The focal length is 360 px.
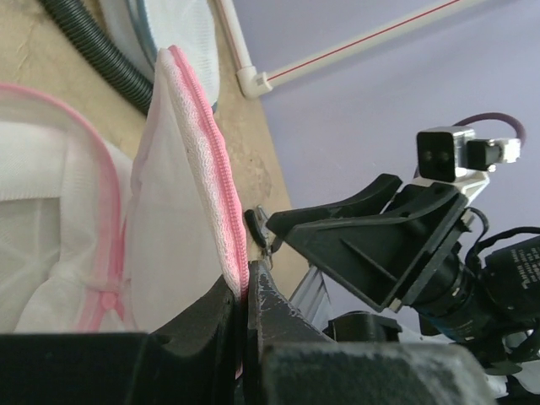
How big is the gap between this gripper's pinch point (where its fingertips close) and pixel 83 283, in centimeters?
13.4

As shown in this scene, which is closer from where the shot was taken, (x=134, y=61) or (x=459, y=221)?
(x=459, y=221)

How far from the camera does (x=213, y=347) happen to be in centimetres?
6.4

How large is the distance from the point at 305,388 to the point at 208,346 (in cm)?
3.9

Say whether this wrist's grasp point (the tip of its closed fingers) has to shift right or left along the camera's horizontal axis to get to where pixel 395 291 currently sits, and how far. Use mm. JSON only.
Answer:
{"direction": "right", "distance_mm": 92}

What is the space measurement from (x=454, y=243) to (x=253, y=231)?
0.970 ft

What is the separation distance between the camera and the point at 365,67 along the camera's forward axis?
665 millimetres

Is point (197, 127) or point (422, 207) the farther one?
point (422, 207)

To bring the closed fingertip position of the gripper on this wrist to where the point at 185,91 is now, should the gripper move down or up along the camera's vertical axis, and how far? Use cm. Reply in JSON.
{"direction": "up", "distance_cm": 6.4}

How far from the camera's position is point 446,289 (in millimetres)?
274

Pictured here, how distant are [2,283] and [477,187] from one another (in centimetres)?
31.6

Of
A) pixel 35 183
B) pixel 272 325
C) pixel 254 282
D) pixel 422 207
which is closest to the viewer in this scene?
pixel 272 325

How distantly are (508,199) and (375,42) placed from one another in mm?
352

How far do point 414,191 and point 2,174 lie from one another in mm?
278

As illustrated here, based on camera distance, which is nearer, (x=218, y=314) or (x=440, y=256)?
(x=218, y=314)

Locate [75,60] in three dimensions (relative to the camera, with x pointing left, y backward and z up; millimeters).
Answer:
(154, -283, 112)

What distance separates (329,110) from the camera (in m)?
0.696

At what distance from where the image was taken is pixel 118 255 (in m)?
0.242

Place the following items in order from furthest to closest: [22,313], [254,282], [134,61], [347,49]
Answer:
[347,49] → [134,61] → [22,313] → [254,282]

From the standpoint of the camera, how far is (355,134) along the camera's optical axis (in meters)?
0.686

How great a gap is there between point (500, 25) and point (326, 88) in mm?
297

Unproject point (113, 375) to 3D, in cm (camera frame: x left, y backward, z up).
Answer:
(1.4, -3.2, -1.5)

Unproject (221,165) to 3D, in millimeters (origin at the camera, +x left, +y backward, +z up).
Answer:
(16, -119, 12)

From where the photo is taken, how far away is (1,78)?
22.2cm

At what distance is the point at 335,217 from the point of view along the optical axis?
0.907ft

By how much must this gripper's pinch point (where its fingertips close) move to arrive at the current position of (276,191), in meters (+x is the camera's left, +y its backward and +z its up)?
(-0.020, -0.505, 0.045)

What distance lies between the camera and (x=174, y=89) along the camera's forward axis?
0.125 metres
